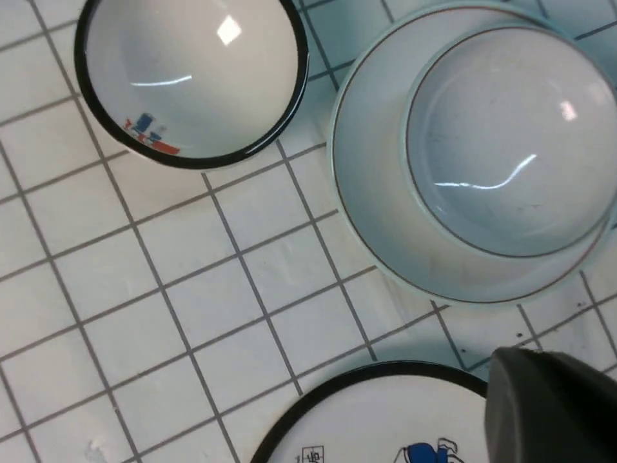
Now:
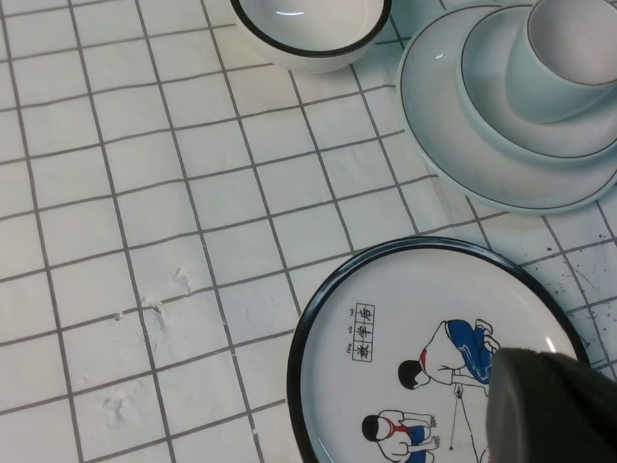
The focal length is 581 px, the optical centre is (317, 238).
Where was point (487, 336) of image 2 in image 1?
[451, 456]
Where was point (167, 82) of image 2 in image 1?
[32, 191]
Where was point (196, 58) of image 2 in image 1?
[63, 147]
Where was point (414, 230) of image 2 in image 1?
[362, 338]
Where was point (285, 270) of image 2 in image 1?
[217, 417]
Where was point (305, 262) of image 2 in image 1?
[239, 402]
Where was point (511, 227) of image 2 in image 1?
[477, 315]
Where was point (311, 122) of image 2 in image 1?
[226, 213]
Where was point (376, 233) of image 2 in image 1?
[319, 350]
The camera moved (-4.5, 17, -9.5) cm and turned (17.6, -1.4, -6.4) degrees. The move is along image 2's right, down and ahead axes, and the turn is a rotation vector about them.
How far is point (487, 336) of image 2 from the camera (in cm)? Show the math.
In image 1: (451, 456)
Lens distortion: small
With the camera's turn undone = (451, 456) rotated by (-17.6, 1.4, 6.4) degrees = (452, 716)
Parallax in y = 716 - 336 = 380 px
Pixels from centre = 716 - 238 = 478 px
Depth = (focal length × move down - pixels from centre × move ahead) / parallax = (581 × 17 - 478 × (-9.5)) / 380 = (9877 - (-4541)) / 380 = 14418 / 380 = 37.9 cm
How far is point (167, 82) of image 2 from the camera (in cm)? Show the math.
In image 1: (32, 191)
Lens distortion: small
With the camera's turn undone = (32, 191) rotated by (-17.6, 1.4, 6.4) degrees = (43, 340)
Parallax in y = 340 - 82 = 258 px
Pixels from centre = 340 - 238 = 102 px
Depth = (focal length × move down - pixels from centre × move ahead) / parallax = (581 × 17 - 102 × (-9.5)) / 258 = (9877 - (-969)) / 258 = 10846 / 258 = 42.0 cm
